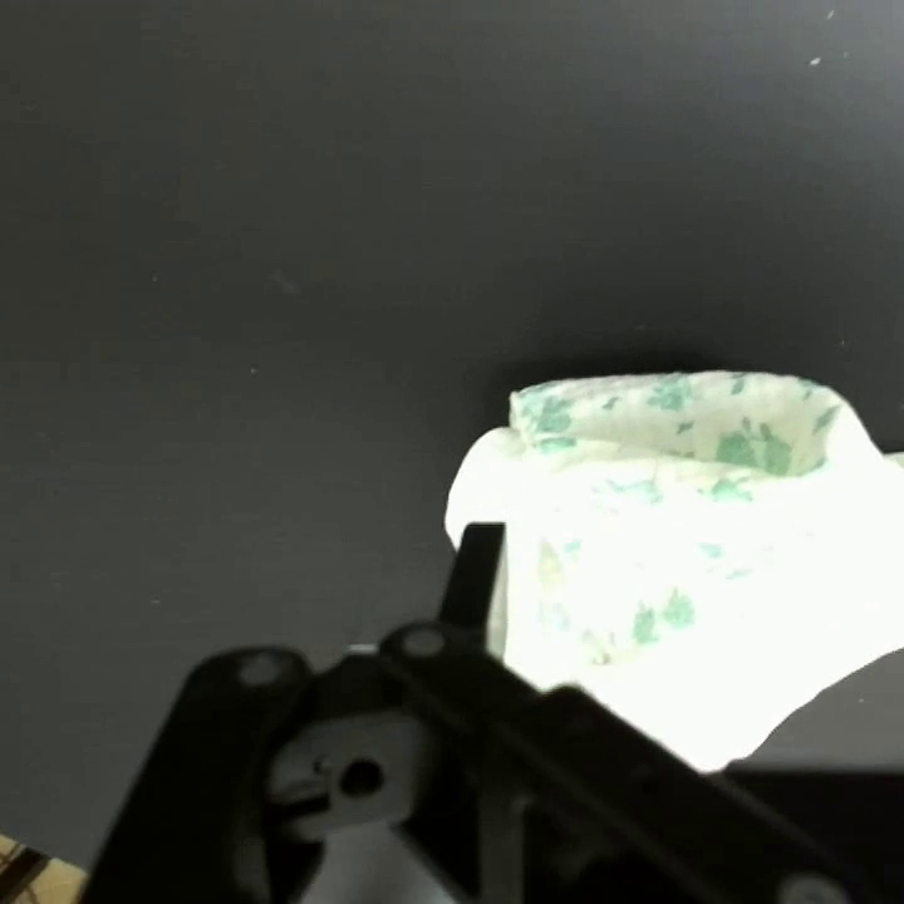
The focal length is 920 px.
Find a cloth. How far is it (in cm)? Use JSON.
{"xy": [741, 554], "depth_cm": 25.4}
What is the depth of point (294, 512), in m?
0.371
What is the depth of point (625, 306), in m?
0.309
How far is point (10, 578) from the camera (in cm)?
41.8
